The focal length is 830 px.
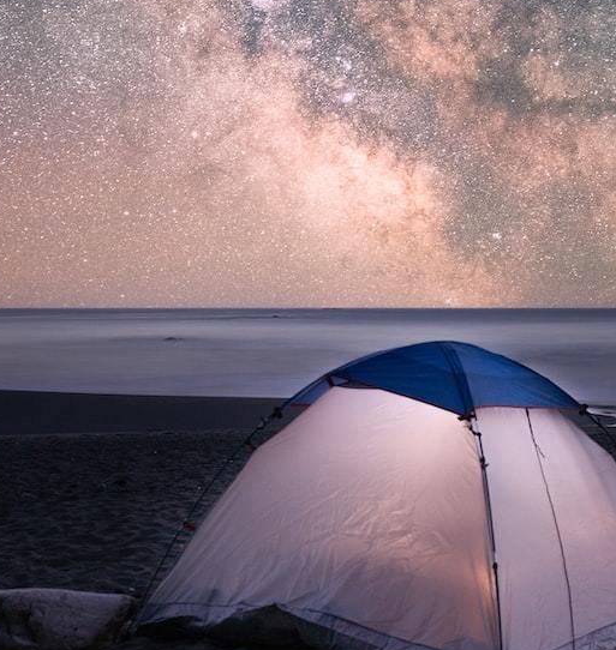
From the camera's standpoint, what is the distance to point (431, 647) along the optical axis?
5429mm

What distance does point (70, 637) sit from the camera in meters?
6.05

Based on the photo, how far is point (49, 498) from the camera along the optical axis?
1231 cm

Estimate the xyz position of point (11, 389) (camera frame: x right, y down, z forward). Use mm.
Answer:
(-11637, 2749, 35275)

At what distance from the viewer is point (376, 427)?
647 centimetres

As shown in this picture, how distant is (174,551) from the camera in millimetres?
9328

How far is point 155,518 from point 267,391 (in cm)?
2466

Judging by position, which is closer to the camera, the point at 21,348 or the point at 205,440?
the point at 205,440

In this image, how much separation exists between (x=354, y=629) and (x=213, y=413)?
21.2m

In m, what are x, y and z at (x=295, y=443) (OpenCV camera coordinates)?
(-0.08, 0.98, 6.79)

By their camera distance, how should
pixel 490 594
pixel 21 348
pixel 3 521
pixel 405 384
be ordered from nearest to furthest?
pixel 490 594 < pixel 405 384 < pixel 3 521 < pixel 21 348

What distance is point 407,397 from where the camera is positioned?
6.33m

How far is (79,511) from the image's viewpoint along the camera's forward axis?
11.3 metres

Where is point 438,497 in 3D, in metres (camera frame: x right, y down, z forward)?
(0.95, 1.25, 5.85)

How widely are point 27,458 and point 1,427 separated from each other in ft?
27.8

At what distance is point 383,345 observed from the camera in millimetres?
79822

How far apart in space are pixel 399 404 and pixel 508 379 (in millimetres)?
881

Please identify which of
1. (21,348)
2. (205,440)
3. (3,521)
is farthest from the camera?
(21,348)

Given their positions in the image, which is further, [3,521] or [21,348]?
[21,348]

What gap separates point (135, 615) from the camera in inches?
260

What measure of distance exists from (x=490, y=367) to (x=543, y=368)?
4245 cm

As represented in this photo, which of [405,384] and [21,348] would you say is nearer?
[405,384]

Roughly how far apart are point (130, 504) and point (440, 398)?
689 centimetres
